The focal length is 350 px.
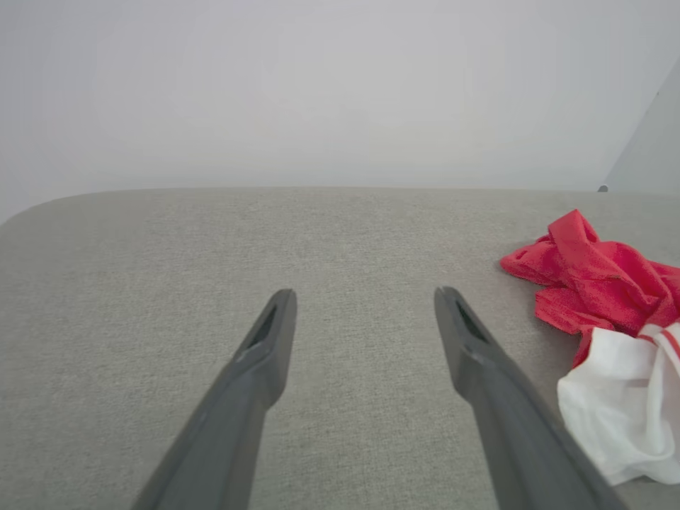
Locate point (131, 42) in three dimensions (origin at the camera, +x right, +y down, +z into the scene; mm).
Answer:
(-257, -262, 425)

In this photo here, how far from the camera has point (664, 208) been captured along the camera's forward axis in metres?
0.420

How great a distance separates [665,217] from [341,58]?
48.1cm

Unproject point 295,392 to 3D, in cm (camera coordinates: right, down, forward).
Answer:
(-3.0, 9.2, 23.5)

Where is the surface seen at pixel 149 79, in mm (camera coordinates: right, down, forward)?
(-248, -229, 456)

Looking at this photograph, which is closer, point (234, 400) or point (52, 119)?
point (234, 400)

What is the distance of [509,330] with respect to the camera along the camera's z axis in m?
0.269

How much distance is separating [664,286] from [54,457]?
41.0 centimetres

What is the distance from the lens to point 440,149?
0.595m

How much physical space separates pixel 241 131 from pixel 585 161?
0.674m

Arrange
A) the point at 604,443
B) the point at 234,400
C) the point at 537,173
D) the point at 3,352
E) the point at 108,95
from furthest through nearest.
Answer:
the point at 537,173
the point at 108,95
the point at 3,352
the point at 604,443
the point at 234,400

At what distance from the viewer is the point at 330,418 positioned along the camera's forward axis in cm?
22.3

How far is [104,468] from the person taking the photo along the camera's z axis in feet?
0.662

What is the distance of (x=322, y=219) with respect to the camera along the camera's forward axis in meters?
0.378

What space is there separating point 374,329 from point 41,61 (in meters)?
0.514

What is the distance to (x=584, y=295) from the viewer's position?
25.4 centimetres

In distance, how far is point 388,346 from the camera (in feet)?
0.855

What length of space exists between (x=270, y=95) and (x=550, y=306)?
0.443 meters

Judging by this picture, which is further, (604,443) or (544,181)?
(544,181)

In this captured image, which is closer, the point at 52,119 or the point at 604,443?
the point at 604,443

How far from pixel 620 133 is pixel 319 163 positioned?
2.010 ft

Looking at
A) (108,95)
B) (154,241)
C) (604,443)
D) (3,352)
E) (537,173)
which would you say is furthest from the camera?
(537,173)

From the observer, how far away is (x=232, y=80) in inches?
18.61
